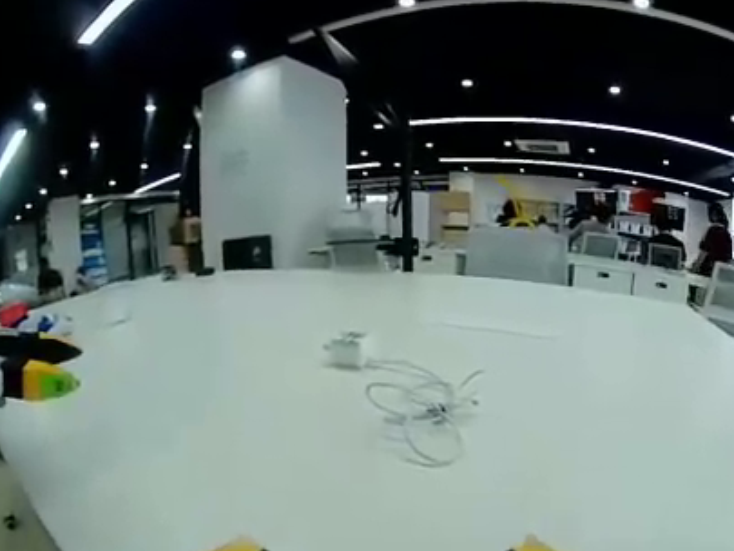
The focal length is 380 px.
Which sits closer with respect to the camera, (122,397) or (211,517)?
(211,517)

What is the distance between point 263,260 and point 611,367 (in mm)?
2909

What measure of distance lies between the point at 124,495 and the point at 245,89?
11.382 feet

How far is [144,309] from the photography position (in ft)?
2.98

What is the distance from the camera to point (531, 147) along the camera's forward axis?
541.6 centimetres

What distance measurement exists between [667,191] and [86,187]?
9700mm

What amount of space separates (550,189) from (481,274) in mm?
4625

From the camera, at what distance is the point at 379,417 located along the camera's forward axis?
0.32 meters

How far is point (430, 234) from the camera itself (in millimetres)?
2888

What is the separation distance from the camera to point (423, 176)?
6.21m

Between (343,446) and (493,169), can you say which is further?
(493,169)

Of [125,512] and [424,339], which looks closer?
[125,512]

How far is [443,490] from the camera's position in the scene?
0.21 m

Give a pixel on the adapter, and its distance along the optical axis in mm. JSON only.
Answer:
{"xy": [345, 348], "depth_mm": 440}

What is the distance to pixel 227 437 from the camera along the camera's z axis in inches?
11.21

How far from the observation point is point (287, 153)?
120.95 inches

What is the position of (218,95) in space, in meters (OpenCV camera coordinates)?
(-1.365, -1.754, 3.114)

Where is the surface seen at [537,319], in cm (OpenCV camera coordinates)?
(31.6, 7.3, 65.8)

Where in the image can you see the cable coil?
(423, 405)
